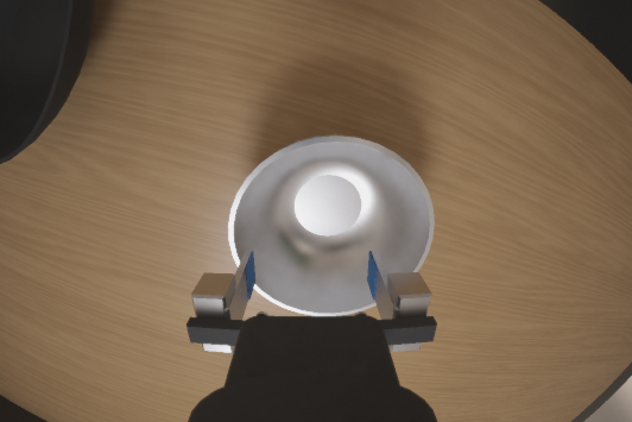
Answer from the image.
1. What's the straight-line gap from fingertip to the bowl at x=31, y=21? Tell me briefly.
Estimated at 27.7 cm.
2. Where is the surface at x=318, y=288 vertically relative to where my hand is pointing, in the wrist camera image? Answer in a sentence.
I'd say 4.5 cm down.
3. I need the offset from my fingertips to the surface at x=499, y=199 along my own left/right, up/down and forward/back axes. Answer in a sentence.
Shift 15.3 cm right, 1.6 cm up and 7.7 cm forward.
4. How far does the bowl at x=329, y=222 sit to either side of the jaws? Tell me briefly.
1.3 cm right, more or less.
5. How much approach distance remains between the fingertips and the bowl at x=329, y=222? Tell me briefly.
7.3 cm more.
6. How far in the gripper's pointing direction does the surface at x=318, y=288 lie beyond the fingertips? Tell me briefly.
5.4 cm more.
